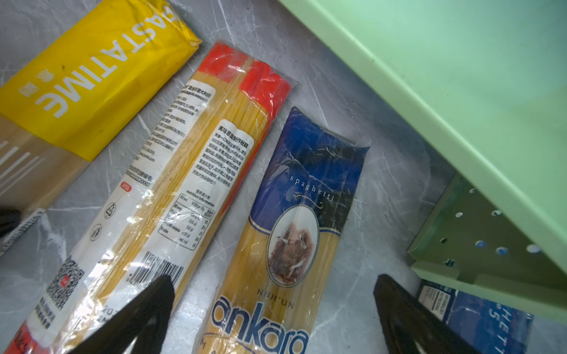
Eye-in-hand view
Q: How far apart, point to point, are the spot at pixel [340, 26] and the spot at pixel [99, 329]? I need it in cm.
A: ~12.8 centimetres
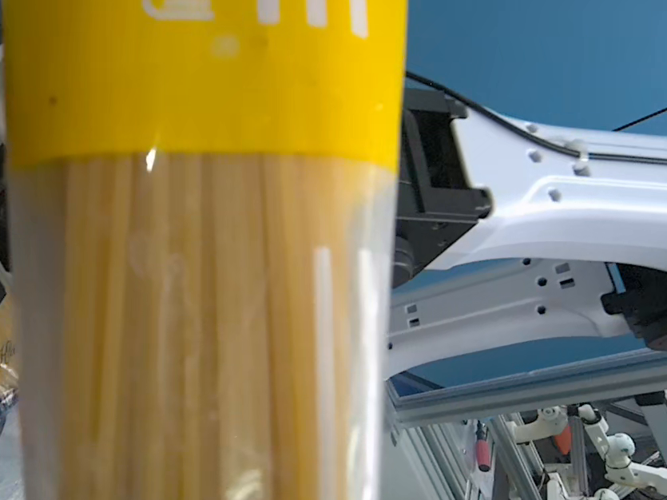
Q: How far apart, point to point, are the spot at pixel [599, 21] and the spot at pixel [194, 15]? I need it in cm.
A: ~68.4 centimetres
